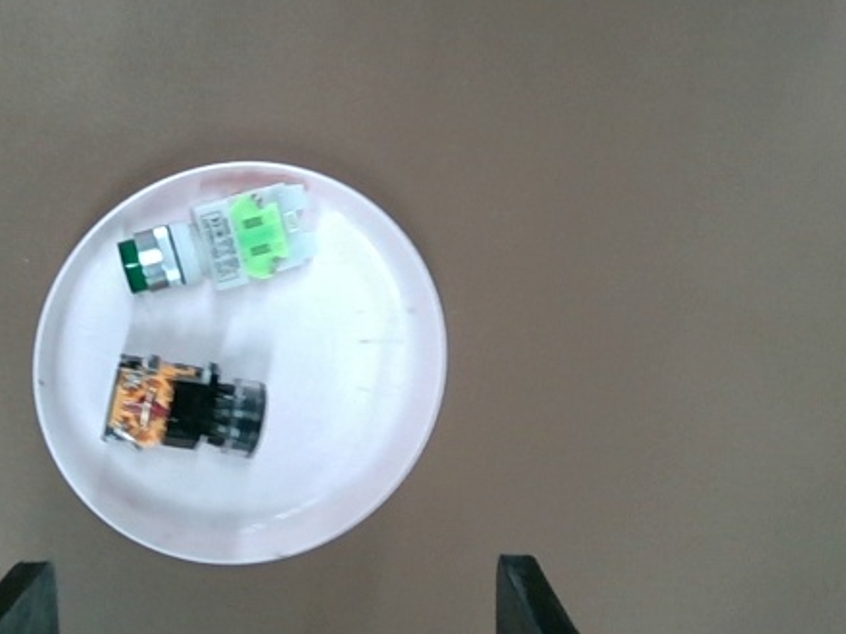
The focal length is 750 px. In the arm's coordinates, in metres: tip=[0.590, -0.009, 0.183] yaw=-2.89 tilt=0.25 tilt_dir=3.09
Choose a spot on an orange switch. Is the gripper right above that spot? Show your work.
Orange switch: pixel (189, 406)
Going straight down, the gripper lands at: (212, 382)
Error right in the image ≈ -0.010 m
Error up in the image ≈ -0.009 m
Image right, in the arm's axes = (cos(yaw), sin(yaw)) = (cos(-2.89), sin(-2.89)) = (-0.969, -0.249)
Image up, in the arm's axes = (-sin(yaw), cos(yaw)) = (0.249, -0.969)
Move = error right * image right + error up * image up = -0.010 * (-0.969, -0.249) + (-0.009) * (0.249, -0.969) = (0.007, 0.011) m
Goal = tip + move = (0.590, -0.009) + (0.007, 0.011) = (0.597, 0.002) m
Distance to move = sqrt(0.007^2 + 0.011^2) = 0.013 m
Lined up (within 0.02 m)? 0.013 < 0.02, so yes
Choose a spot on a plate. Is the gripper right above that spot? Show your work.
Plate: pixel (360, 344)
Going straight down, the gripper lands at: (212, 382)
Error right in the image ≈ 0.074 m
Error up in the image ≈ 0.006 m
Image right, in the arm's axes = (cos(yaw), sin(yaw)) = (cos(-2.89), sin(-2.89)) = (-0.969, -0.249)
Image up, in the arm's axes = (-sin(yaw), cos(yaw)) = (0.249, -0.969)
Move = error right * image right + error up * image up = 0.074 * (-0.969, -0.249) + 0.006 * (0.249, -0.969) = (-0.070, -0.024) m
Goal = tip + move = (0.590, -0.009) + (-0.070, -0.024) = (0.520, -0.033) m
Distance to move = sqrt((-0.070)^2 + (-0.024)^2) = 0.074 m
Lined up (within 0.02 m)? 0.074 >= 0.02, so no
